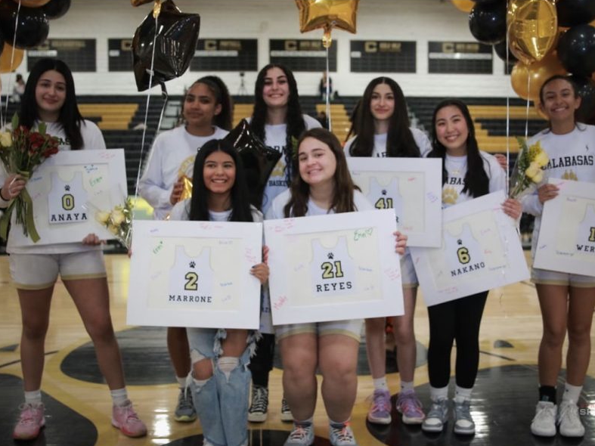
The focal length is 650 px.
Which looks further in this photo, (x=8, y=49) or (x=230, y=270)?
(x=8, y=49)

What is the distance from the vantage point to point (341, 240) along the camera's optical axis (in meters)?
2.41

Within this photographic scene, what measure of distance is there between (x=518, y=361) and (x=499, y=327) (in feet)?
2.86

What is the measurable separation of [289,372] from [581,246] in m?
1.33

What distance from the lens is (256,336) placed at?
96.7 inches

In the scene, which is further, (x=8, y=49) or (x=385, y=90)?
(x=8, y=49)

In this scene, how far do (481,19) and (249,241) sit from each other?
69.1 inches

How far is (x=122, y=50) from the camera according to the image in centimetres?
1604

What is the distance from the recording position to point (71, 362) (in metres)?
3.84

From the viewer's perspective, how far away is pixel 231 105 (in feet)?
10.1

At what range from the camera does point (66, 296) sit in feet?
19.1

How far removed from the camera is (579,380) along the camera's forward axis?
2.75 m

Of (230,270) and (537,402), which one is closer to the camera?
(230,270)

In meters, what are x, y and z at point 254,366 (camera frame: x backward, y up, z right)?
(-2.92, -0.65, -0.19)

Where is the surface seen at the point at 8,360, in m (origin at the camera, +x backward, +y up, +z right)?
(-3.83, -0.81, -1.69)

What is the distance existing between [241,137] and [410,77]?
564 inches

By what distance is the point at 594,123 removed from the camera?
319cm

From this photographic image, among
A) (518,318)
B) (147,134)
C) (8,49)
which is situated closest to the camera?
(8,49)

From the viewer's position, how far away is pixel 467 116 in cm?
271

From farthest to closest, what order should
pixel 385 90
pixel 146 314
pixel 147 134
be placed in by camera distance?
pixel 147 134, pixel 385 90, pixel 146 314

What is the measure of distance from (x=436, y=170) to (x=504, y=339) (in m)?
2.07

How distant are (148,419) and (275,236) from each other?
3.81 ft

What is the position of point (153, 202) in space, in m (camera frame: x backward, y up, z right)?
(-2.92, 0.09, -0.64)
